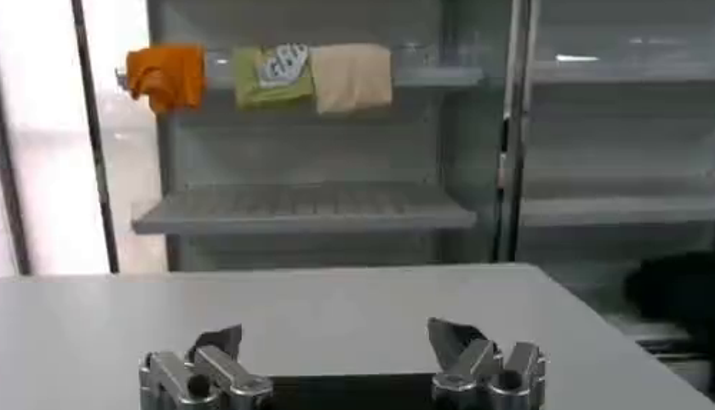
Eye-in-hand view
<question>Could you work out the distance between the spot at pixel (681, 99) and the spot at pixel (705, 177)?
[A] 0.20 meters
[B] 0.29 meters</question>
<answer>B</answer>
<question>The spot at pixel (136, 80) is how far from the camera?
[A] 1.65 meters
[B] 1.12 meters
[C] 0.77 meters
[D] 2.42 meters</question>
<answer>B</answer>
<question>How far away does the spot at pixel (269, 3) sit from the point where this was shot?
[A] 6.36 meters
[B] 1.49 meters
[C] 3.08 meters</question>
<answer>B</answer>
